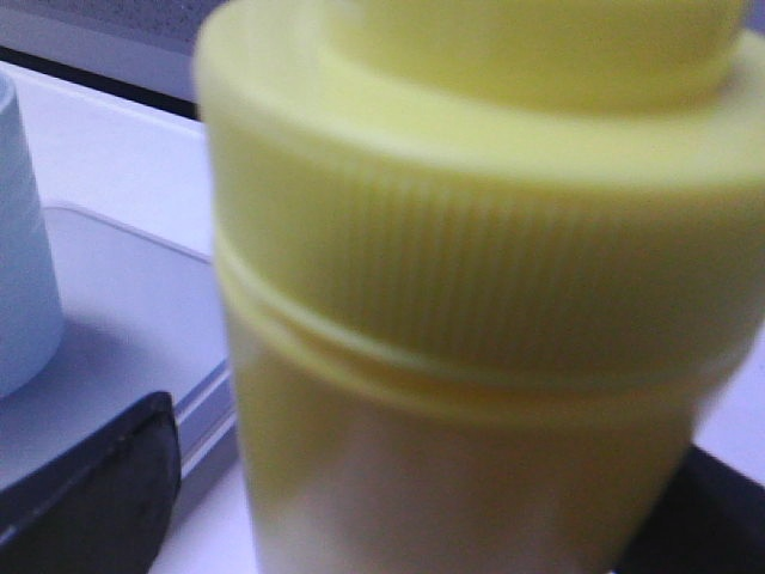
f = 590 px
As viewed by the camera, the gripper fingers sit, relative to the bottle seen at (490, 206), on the left.
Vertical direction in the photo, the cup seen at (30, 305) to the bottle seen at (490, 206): up.
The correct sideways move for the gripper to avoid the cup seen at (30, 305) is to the right.
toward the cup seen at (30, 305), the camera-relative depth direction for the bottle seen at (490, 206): farther
